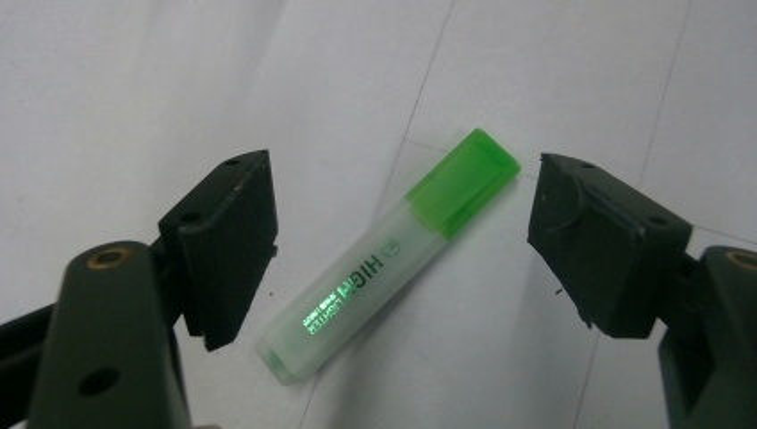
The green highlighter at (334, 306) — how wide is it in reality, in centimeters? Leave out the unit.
2.3
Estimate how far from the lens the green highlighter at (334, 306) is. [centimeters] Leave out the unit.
14.4
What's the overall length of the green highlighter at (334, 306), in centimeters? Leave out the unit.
11.9
